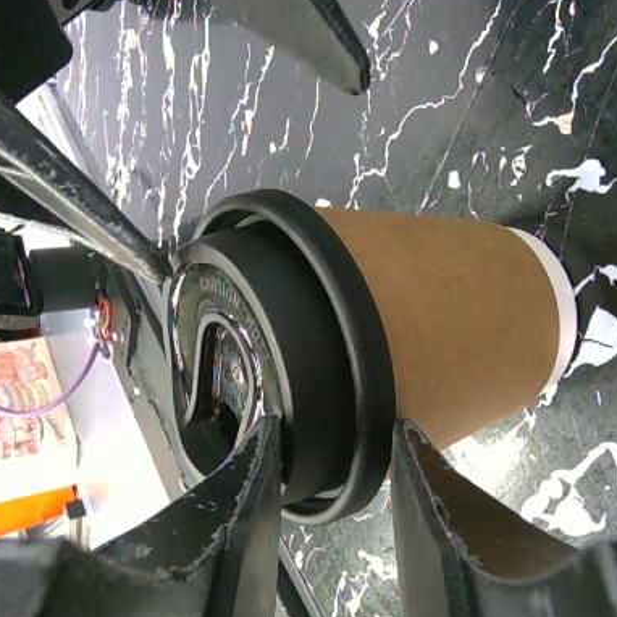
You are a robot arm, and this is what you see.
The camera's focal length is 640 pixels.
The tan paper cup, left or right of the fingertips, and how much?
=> Right: 35mm.
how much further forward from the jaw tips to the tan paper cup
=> 35mm.
